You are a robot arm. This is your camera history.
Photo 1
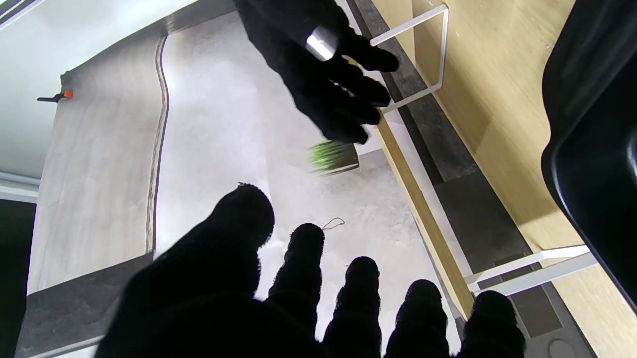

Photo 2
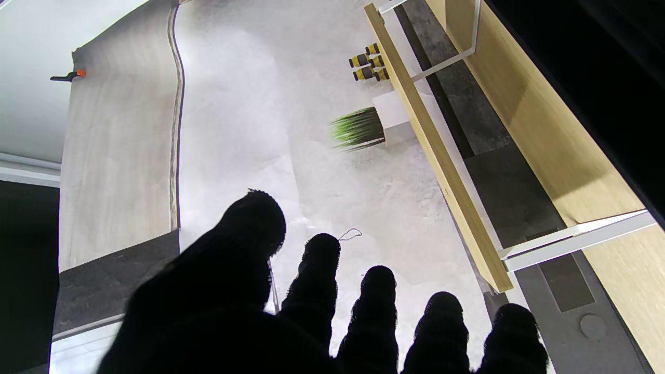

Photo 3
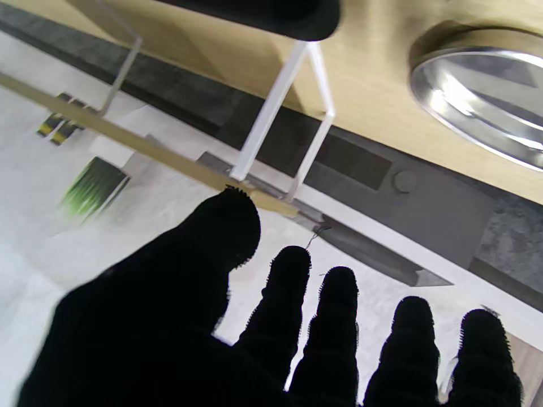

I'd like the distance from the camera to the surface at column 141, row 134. The z-distance from the camera to the surface at column 141, row 134 is 56.3cm.
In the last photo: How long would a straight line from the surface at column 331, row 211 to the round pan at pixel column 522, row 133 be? The vector from the surface at column 331, row 211 to the round pan at pixel column 522, row 133 has a length of 24.9cm.
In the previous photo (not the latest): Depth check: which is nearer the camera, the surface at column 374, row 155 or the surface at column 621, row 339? The nearer to the camera, of the surface at column 374, row 155 and the surface at column 621, row 339, is the surface at column 621, row 339.
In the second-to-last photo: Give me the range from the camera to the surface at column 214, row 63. The distance between the lens and the surface at column 214, row 63 is 76.7cm.
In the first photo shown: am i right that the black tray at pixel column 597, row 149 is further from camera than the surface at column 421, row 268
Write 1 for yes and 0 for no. 0
